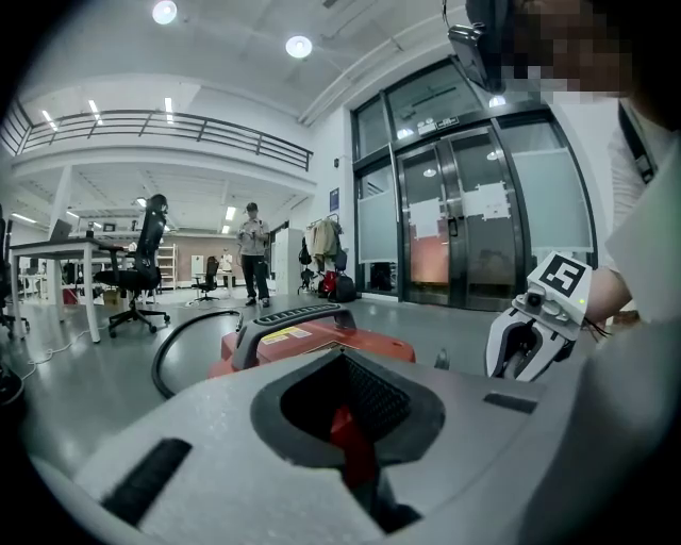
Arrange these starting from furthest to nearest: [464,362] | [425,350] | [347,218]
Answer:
[347,218] > [425,350] > [464,362]

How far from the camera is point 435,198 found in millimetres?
2040

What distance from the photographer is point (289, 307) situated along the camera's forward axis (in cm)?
226.9

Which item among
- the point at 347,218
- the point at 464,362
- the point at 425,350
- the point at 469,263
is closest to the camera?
the point at 464,362

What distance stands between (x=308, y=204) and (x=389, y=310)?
332.6 cm

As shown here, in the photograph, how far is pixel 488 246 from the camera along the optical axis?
62.48 inches

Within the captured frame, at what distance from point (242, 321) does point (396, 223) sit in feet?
8.629

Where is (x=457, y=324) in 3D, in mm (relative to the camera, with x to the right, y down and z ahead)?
(1135, 515, 1336)

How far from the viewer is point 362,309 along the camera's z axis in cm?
213.2

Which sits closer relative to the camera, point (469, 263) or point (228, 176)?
point (469, 263)

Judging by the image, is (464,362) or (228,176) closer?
(464,362)

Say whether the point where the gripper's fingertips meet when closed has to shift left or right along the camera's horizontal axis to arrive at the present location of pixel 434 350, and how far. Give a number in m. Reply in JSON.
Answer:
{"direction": "right", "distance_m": 0.604}

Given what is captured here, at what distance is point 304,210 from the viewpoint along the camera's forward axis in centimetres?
409.7

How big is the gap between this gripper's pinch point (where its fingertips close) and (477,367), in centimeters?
101.1

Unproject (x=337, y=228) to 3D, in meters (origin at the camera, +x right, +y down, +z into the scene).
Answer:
(-0.065, -0.808, 2.916)

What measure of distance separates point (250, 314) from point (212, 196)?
3697 mm

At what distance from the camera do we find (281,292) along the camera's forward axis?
4.128m

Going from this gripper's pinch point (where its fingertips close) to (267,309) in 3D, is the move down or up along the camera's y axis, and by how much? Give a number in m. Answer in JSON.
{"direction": "down", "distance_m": 0.471}

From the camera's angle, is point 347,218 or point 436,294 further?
point 347,218

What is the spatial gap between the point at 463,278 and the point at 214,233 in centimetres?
878.2

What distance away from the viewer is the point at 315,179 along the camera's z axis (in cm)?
365.3

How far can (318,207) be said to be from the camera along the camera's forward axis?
3.603 meters

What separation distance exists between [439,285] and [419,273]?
361 millimetres

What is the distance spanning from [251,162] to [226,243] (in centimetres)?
524.5

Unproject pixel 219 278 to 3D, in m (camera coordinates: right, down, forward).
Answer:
(-5.361, 0.292, 6.092)

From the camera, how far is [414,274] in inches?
93.73

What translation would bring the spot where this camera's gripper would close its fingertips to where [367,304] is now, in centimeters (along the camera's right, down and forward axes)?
(39.5, 45.8, 230.4)
